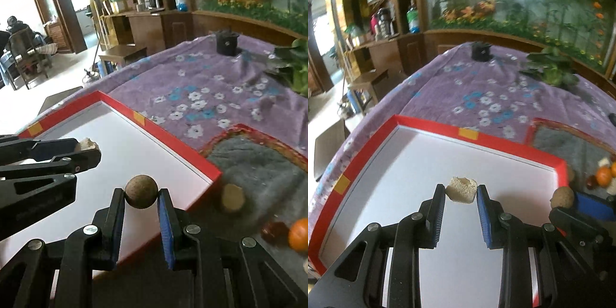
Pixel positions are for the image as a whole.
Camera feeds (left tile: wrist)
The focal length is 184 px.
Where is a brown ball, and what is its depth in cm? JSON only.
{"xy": [141, 192], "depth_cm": 12.0}
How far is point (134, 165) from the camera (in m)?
0.22
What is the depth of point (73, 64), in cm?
279.3
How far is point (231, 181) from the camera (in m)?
0.18
